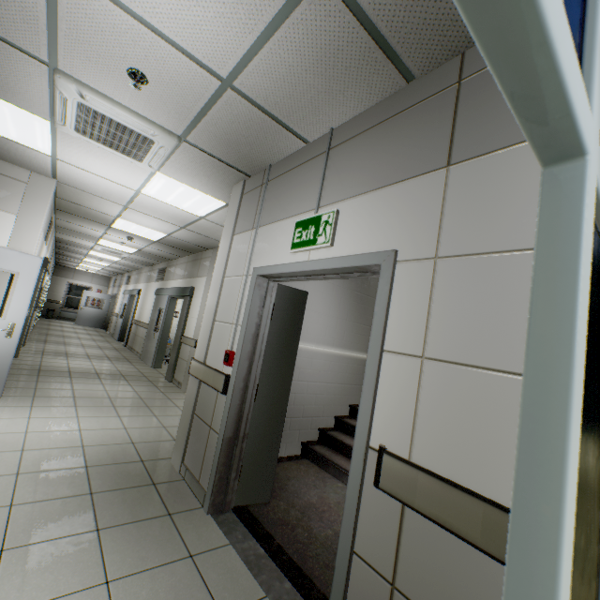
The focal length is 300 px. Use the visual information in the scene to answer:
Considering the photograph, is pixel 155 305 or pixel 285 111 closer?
pixel 285 111

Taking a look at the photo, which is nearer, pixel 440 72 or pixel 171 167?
pixel 440 72

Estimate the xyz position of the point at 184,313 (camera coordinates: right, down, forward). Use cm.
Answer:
(-288, 34, 746)

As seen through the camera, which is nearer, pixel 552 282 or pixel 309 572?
pixel 552 282

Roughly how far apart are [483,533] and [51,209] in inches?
288

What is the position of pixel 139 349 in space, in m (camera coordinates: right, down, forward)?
(-5.55, 1.70, 10.35)

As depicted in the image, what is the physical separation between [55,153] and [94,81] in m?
2.00

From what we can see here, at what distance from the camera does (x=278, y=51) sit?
1.84 meters

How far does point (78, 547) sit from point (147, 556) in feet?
1.47

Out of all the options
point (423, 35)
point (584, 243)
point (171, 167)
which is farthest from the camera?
point (171, 167)

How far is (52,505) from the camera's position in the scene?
2295 millimetres

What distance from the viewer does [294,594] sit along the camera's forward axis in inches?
75.0

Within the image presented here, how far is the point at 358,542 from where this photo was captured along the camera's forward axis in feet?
4.87

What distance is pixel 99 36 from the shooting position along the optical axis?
1972mm

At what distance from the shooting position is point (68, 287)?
19.2 metres

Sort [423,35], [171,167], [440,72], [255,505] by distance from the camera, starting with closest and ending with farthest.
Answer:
[423,35] < [440,72] < [255,505] < [171,167]

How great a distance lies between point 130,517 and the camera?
2332mm

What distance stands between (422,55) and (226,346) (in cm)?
267

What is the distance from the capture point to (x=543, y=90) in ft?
1.35

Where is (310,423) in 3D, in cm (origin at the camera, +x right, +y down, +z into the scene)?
(16, 179, 434)

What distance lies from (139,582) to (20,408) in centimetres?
357

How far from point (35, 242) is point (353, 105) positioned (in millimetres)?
4981

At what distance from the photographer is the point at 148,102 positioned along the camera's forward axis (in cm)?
252
